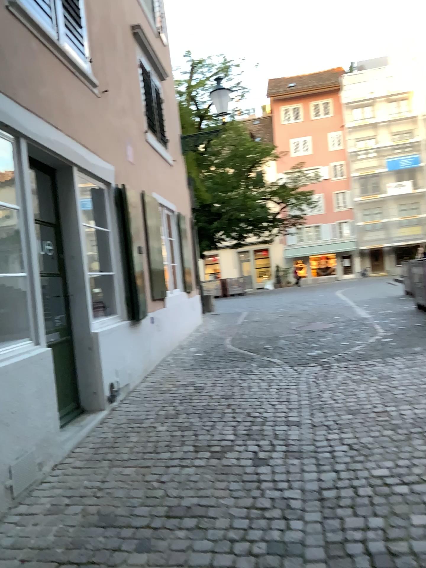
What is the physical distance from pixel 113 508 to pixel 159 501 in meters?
0.26

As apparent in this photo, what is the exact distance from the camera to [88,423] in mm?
4023

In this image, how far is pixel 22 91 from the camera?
3357 mm

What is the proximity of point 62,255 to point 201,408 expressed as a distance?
184 cm

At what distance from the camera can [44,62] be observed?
385 centimetres

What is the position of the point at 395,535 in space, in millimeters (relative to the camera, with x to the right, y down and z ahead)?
(822, 1154, 2137)

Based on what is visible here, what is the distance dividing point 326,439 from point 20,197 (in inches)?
107

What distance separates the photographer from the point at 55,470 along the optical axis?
314cm

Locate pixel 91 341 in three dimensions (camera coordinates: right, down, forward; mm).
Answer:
(-1085, 573, 4262)

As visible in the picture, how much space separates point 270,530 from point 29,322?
2.04m

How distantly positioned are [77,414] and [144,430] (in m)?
0.73

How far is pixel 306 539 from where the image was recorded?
2186mm

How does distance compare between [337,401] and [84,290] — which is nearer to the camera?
[337,401]

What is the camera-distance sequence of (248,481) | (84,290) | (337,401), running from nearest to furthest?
1. (248,481)
2. (337,401)
3. (84,290)

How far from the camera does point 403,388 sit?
3998mm

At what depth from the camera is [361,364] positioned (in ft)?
15.9

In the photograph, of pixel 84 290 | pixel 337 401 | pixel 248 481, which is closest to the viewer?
pixel 248 481

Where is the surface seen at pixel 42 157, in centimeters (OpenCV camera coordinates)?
(-135, -96, 379)

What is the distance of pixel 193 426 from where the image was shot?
12.5ft

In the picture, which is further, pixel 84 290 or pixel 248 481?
pixel 84 290

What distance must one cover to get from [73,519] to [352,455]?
67.5 inches

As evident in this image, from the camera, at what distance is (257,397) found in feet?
14.5
